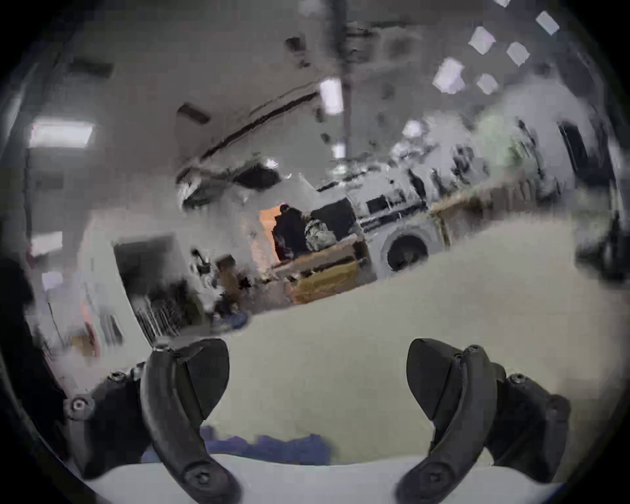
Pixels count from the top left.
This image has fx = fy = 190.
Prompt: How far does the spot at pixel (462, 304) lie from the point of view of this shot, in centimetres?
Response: Around 46 centimetres.

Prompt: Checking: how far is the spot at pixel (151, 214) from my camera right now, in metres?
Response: Around 3.38 metres.

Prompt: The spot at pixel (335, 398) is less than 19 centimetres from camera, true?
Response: No.

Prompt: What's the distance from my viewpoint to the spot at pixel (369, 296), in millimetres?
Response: Around 817 millimetres.

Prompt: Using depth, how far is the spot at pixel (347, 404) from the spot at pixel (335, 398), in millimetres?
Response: Around 33 millimetres.

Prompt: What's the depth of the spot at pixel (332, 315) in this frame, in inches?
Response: Around 29 inches.

